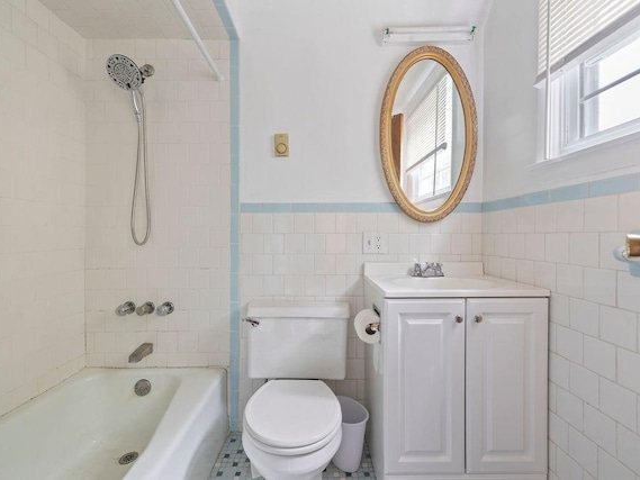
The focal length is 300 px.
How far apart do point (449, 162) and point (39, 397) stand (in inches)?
92.3

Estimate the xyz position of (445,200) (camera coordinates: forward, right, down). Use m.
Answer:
(1.69, 0.71, -0.22)

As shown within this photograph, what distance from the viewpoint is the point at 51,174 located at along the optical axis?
1455 millimetres

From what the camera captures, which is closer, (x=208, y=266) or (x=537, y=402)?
(x=537, y=402)

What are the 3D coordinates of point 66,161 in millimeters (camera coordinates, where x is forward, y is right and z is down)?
(1543, -1314, -408)

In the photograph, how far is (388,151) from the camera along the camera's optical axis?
5.42 feet

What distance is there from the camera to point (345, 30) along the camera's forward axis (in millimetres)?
1666

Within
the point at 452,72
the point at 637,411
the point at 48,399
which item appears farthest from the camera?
the point at 452,72

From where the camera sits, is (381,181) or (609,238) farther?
(381,181)

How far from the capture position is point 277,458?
3.46 ft

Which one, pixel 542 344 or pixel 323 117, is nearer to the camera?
pixel 542 344

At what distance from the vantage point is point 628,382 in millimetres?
910

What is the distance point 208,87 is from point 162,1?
39cm

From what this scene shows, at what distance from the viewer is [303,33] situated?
1.67 metres

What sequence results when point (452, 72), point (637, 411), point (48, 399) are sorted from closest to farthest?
point (637, 411)
point (48, 399)
point (452, 72)

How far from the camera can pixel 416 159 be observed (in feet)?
5.46

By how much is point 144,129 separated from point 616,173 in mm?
2044

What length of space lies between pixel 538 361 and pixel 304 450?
3.19ft

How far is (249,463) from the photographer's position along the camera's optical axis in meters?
1.44

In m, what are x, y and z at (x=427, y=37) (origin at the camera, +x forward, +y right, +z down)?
(1.64, 0.59, -1.10)

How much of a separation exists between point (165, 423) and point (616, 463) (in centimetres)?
155

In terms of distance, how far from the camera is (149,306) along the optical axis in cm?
163

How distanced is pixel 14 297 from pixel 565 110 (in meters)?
2.46
